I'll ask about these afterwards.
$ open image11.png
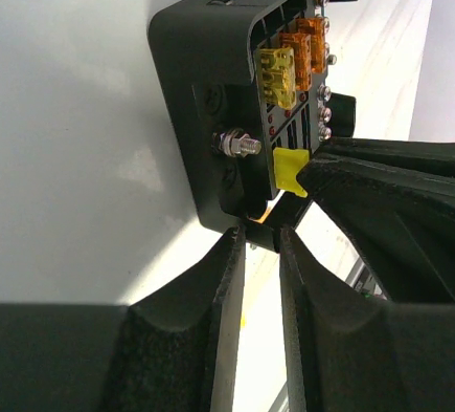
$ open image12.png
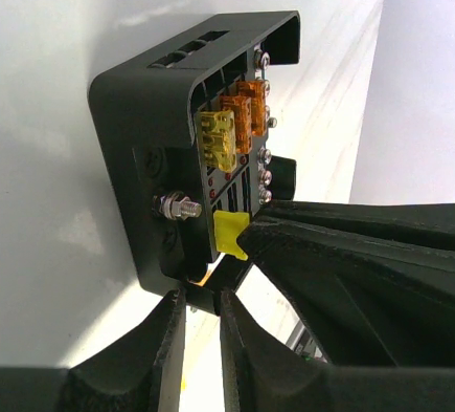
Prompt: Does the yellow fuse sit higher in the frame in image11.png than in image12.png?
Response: yes

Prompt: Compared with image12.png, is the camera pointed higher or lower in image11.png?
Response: lower

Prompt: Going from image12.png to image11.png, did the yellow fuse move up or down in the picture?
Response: up

